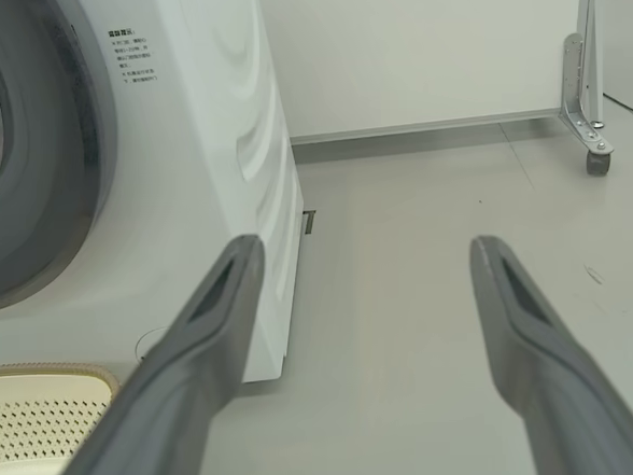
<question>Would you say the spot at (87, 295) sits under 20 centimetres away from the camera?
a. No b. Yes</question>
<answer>a</answer>
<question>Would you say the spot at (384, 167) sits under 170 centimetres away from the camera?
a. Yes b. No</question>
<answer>a</answer>
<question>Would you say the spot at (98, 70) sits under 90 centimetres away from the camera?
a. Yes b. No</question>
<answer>a</answer>
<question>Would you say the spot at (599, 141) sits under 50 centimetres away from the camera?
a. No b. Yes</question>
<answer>a</answer>
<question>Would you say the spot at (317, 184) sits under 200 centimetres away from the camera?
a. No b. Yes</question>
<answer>b</answer>
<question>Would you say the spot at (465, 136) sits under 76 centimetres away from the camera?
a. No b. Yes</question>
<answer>a</answer>
